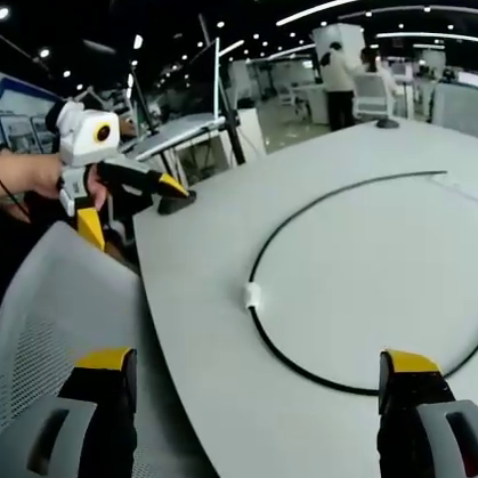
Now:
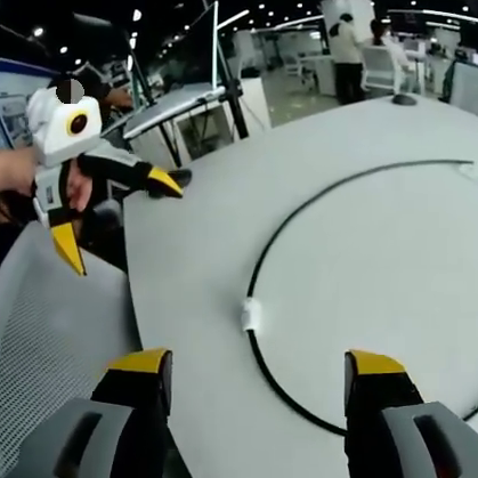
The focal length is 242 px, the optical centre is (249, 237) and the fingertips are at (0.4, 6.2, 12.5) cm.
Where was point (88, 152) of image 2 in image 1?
[107, 160]
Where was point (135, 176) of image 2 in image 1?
[147, 181]
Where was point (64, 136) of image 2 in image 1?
[91, 142]
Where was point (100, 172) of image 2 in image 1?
[116, 179]
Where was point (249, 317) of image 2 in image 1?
[250, 297]
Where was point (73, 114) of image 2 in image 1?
[99, 125]
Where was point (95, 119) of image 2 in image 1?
[115, 131]
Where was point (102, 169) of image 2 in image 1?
[117, 176]
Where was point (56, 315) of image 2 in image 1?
[73, 312]
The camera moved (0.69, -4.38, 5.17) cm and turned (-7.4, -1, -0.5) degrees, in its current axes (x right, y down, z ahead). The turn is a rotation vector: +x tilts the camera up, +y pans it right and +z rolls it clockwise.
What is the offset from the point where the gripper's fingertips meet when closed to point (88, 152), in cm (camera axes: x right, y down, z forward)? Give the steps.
Match in image 1: (107, 160)
Lens distortion: too large to triangulate
Estimated depth ~ 21.5 cm
Right of the camera ~ -18.1 cm
Down from the camera ~ -9.5 cm
From the fingertips = (right, down, depth) - fingertips = (-18.1, -9.5, 21.5) - (0.4, 6.2, 12.5) = (-18.5, -15.7, 9.0) cm
Would the fingertips close on that exact spot? no
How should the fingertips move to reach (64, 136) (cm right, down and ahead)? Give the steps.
Match in image 1: (91, 142)
Lens distortion: too large to triangulate
Estimated depth ~ 16.5 cm
Right of the camera ~ -17.7 cm
Down from the camera ~ -9.6 cm
From the fingertips = (right, down, depth) - fingertips = (-17.7, -9.6, 16.5) - (0.4, 6.2, 12.5) = (-18.1, -15.8, 4.0) cm
Would the fingertips close on that exact spot? no
